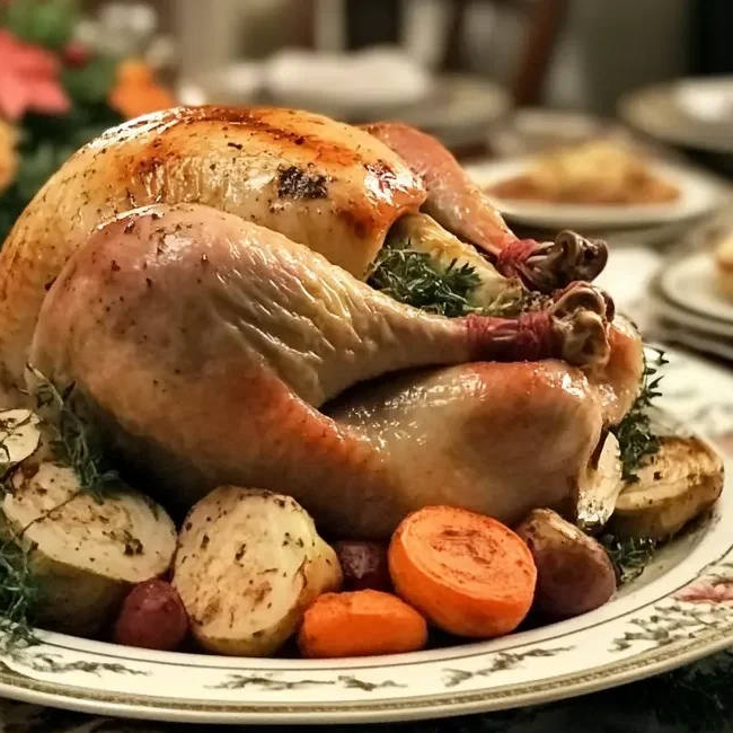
Does the turkey drumstick @ <261, 358> fit in 20 cm of space side to side? Yes or no?
Answer: Yes
Figure out whether the sliced roasted potato @ <86, 545> or the background dinner plate @ <602, 214> is nearer the camera.
Answer: sliced roasted potato
longest dimension the turkey drumstick @ <261, 358>
In centimetres, please. Number only.
Answer: 26.5
Grasp planning: width of the sliced roasted potato @ <86, 545>, in centimetres? Number only.
Answer: 7.1
